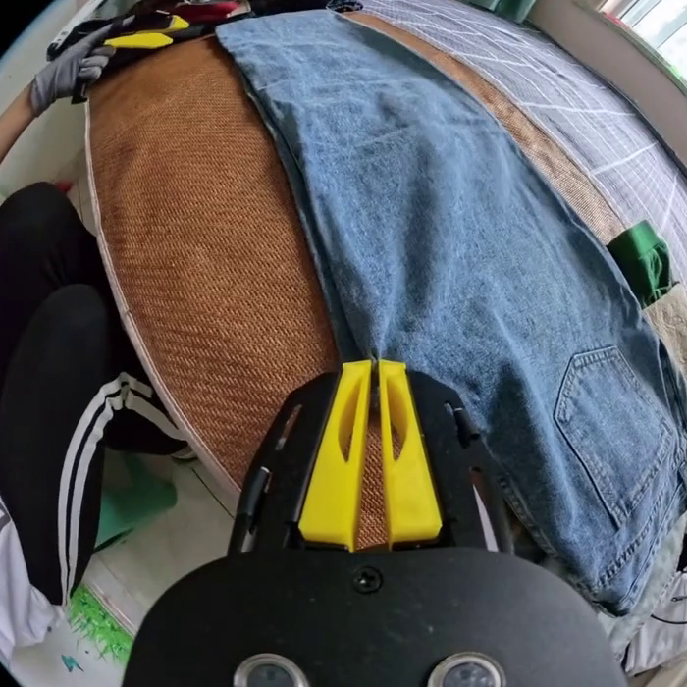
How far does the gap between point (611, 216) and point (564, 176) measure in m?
0.131

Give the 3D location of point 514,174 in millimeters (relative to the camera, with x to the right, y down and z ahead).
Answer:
(236, -257, 315)

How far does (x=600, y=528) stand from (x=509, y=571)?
285 millimetres

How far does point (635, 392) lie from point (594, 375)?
95 millimetres

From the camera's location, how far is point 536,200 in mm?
307

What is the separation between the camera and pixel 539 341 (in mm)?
237

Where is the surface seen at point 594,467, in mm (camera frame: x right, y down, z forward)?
(255, 124, 189)

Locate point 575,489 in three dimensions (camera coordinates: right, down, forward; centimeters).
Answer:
(22.3, 13.9, 18.2)

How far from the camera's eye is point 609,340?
0.253 metres

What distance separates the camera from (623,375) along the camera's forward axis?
23.8cm

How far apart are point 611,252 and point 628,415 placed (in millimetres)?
271

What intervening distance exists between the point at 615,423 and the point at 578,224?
0.286m

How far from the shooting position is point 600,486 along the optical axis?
0.178 m

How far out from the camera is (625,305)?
0.257m

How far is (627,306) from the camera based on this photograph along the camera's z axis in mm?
256

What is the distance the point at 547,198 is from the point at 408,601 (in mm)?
476

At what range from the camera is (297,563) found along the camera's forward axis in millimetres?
46

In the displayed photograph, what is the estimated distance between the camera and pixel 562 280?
268 mm
